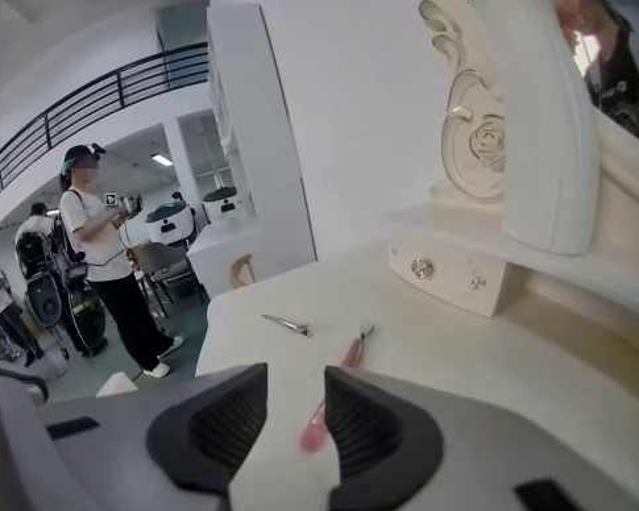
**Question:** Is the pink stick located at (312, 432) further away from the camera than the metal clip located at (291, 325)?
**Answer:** no

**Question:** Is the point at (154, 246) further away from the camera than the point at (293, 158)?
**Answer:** yes

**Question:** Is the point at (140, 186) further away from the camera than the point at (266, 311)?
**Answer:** yes

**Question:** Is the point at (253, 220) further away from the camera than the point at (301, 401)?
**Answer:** yes

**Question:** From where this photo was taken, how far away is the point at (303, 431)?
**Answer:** Looking through the camera, the point at (303, 431) is about 117 mm away.

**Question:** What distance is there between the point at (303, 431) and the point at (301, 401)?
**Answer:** Taking depth into account, the point at (303, 431) and the point at (301, 401) are 27 mm apart.

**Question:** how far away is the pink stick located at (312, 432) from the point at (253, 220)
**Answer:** In the real scene, the point at (253, 220) and the pink stick located at (312, 432) are separated by 1187 mm, point to point.

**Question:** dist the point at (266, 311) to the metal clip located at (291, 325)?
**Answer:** distance from the point at (266, 311) to the metal clip located at (291, 325) is roughly 60 mm

